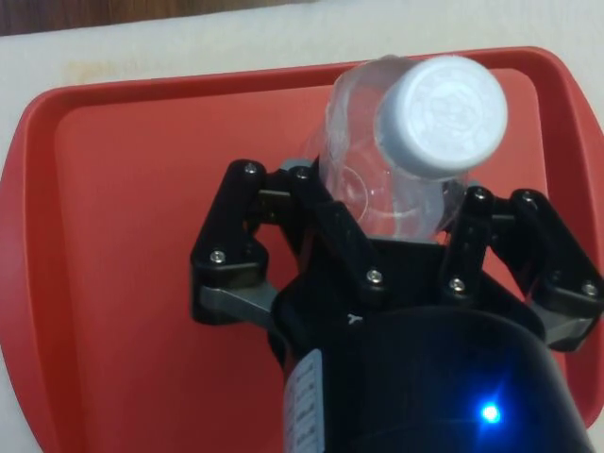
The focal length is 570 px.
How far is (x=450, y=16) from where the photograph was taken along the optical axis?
390mm

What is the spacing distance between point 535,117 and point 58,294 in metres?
0.333

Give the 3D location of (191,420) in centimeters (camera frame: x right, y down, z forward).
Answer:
(-7.4, 12.0, 37.8)

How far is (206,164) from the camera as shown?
38.0cm

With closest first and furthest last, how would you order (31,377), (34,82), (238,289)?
(238,289) < (31,377) < (34,82)

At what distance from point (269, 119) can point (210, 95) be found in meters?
0.041

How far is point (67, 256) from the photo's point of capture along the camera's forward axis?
0.372 m

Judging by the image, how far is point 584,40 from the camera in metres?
0.394

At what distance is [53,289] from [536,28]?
0.360 metres

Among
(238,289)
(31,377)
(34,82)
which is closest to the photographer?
(238,289)

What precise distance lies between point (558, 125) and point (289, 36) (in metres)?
0.187

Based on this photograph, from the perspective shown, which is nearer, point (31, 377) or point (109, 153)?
point (31, 377)

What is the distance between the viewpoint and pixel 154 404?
0.377 metres

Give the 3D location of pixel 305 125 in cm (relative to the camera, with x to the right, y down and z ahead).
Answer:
(0.1, -7.4, 38.4)

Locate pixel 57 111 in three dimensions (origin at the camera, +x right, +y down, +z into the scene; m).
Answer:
(-0.157, -0.079, 0.369)

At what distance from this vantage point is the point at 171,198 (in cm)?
37.8

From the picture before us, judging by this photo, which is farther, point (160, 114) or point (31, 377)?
point (160, 114)

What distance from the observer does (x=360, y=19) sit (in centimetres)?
38.6

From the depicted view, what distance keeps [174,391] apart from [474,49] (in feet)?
0.980

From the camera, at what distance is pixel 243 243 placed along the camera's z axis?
0.169 meters

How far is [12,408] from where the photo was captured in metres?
0.371

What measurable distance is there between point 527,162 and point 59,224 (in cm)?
31.0

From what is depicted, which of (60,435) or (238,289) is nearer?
(238,289)
